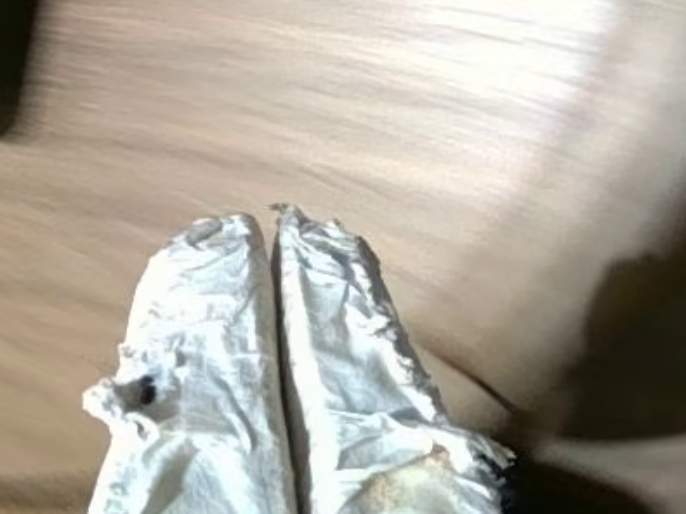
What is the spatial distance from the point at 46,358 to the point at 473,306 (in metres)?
0.12

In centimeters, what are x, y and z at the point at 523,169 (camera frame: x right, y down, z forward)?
(3.4, -1.7, 23.2)

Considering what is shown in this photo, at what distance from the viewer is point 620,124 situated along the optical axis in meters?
0.22

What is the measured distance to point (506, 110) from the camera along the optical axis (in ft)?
0.77

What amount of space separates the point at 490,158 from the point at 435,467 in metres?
0.15

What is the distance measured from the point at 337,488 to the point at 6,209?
9.01 inches

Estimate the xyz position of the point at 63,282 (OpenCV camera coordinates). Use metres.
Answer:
(-0.074, 0.006, 0.285)

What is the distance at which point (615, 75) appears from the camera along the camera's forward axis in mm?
223

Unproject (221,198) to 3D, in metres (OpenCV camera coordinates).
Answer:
(-0.030, -0.014, 0.264)

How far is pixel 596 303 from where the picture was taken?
0.23 m

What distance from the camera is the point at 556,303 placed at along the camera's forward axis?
225 mm

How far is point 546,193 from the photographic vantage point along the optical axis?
22.9 centimetres

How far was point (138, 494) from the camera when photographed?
0.278 feet

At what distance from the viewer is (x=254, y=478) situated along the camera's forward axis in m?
0.09

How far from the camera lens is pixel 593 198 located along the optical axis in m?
0.22
